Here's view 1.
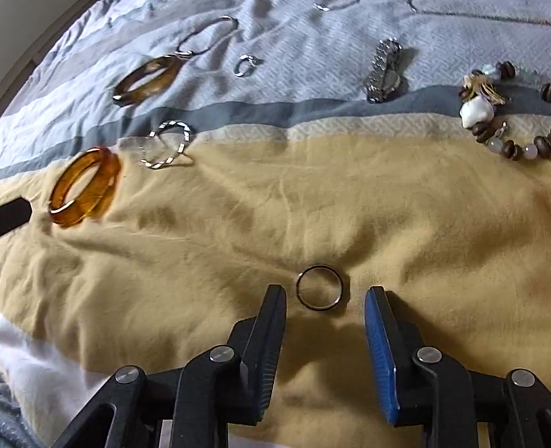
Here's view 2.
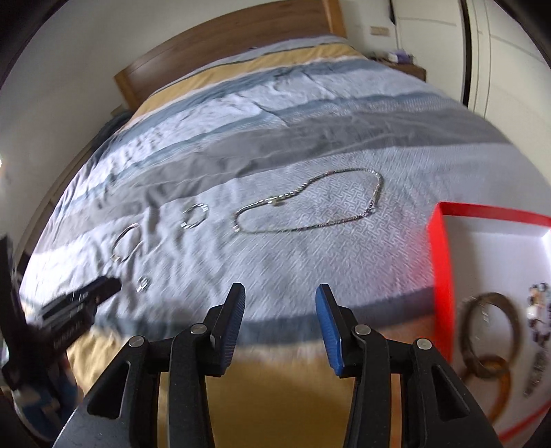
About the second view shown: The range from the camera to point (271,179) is 256 mm.
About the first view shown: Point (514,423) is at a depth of 41 mm.
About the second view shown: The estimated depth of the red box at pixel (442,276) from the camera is 122 mm.
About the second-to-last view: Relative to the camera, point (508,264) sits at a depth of 92 mm.
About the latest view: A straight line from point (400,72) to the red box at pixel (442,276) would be 805 mm long.
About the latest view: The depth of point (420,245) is 162 mm.
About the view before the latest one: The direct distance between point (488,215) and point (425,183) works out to 29 mm.
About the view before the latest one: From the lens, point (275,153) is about 163 mm away.
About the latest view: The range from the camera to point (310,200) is 222 mm.
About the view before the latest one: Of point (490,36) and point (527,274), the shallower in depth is point (527,274).
